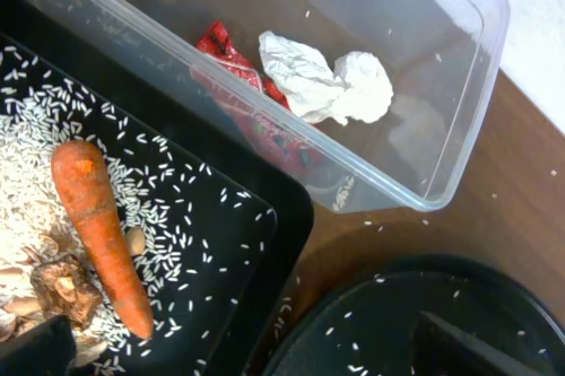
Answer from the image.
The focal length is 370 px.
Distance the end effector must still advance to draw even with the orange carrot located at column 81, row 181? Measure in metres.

0.127

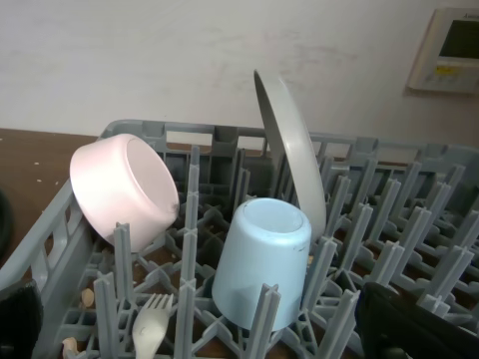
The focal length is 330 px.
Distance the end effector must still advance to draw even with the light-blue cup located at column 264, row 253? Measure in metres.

0.110

